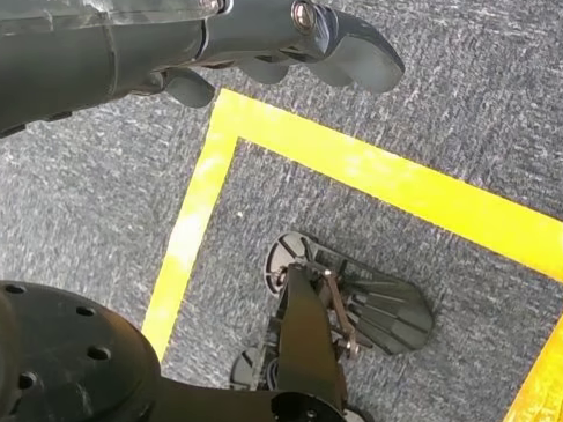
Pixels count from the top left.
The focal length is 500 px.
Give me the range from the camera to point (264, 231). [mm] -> around 562 mm
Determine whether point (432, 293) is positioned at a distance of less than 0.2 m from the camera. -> no
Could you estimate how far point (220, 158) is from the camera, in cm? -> around 57.9 cm
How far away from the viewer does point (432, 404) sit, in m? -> around 0.481 m
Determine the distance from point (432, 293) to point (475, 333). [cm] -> around 5.1 cm
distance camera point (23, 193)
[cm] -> around 71.0 cm
